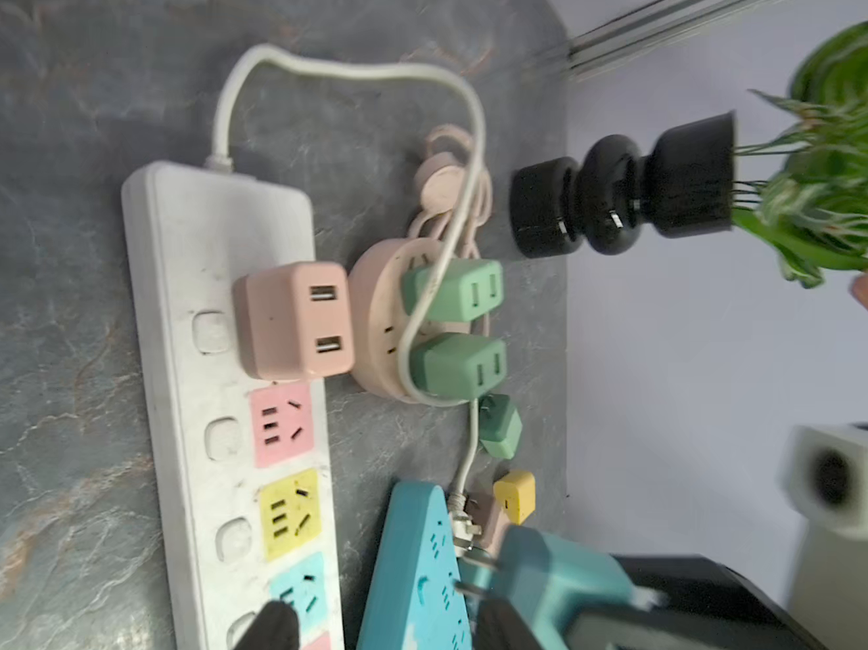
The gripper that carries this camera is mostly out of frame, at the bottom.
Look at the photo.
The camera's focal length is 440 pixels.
distance gripper fingertips→the power strip at column 181, row 257?
[a] 5.4 inches
[b] 11.4 inches
[c] 2.6 inches
[d] 24.2 inches
Answer:
a
